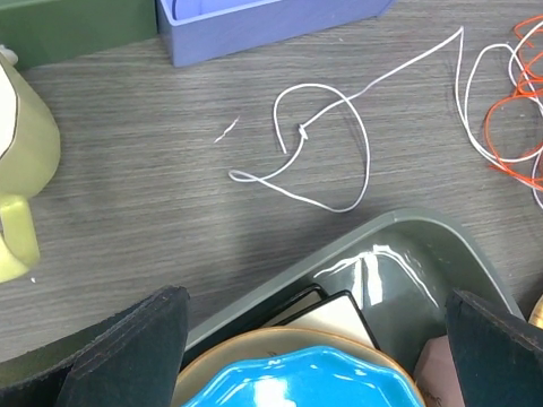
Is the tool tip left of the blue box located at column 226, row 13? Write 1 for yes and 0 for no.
0
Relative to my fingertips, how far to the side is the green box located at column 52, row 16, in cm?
left: 14.0 cm
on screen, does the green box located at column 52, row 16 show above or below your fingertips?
above
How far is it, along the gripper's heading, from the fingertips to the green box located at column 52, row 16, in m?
0.160 m
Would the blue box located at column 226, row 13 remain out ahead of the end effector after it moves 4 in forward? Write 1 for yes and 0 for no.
1
